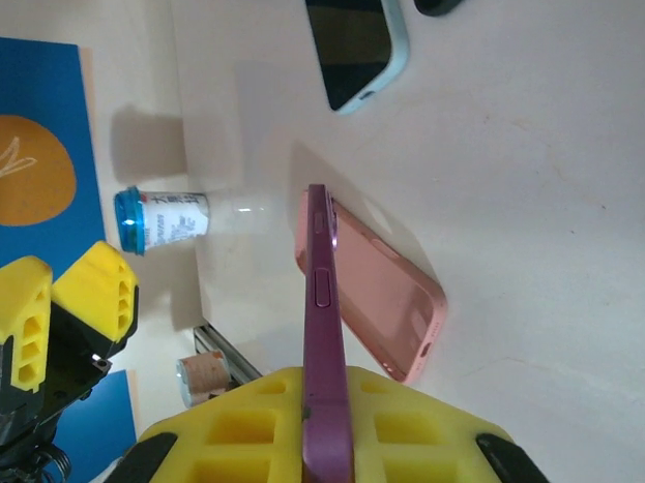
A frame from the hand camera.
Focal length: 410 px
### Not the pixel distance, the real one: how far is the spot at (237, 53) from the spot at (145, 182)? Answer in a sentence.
Measured point to point, the spot at (237, 53) and the spot at (145, 182) are 35.8 centimeters apart.

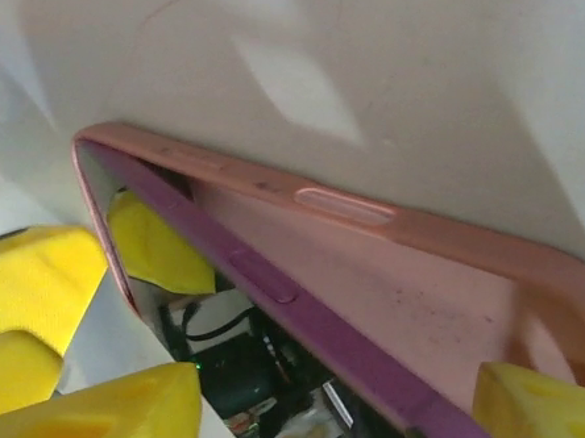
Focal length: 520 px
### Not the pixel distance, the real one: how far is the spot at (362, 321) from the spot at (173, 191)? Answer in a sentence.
Measured point to point, the spot at (362, 321) and the spot at (173, 191) are 5.3 centimeters apart.

